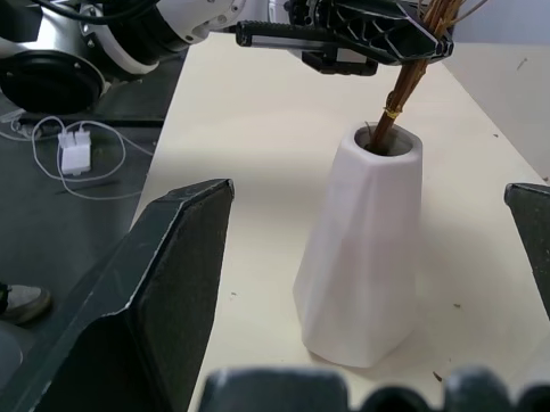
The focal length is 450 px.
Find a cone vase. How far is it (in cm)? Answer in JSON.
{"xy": [360, 250], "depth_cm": 23.8}
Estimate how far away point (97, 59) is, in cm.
32.1
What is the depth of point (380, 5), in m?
0.21
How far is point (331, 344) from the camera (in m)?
0.27
